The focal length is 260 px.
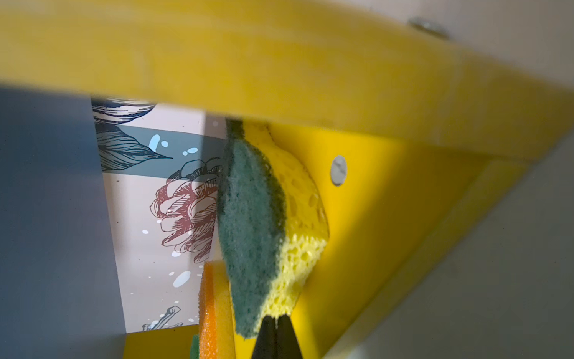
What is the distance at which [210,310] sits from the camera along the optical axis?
8.97 inches

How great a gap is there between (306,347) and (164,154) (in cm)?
36.5

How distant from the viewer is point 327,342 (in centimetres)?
9.7

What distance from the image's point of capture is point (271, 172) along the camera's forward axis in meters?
0.101

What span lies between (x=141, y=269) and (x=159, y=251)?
0.069 meters

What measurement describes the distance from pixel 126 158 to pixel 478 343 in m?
0.441

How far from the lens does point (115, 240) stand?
18.83 inches

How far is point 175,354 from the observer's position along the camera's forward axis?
0.414 metres

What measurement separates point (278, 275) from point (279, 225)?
1.8cm

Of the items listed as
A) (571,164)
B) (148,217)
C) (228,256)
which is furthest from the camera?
(148,217)

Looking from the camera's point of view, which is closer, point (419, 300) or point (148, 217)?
point (419, 300)

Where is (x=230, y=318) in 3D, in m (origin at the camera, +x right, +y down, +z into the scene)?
(-0.049, 0.113, 0.223)

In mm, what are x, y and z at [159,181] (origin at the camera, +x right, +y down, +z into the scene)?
(-214, 2, 423)

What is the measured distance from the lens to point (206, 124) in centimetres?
38.2

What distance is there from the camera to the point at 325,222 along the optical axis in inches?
3.81

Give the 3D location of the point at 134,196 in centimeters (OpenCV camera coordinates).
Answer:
(-26.0, 2.7, 42.9)

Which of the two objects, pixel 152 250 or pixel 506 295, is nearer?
pixel 506 295

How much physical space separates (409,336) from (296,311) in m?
0.052

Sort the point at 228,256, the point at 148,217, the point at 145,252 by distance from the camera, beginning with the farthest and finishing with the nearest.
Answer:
the point at 145,252 → the point at 148,217 → the point at 228,256

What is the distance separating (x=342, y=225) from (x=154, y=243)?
20.19 inches

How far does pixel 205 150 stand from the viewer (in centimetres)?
40.7

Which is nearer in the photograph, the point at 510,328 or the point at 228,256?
the point at 510,328

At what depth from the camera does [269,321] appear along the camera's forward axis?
0.088 meters
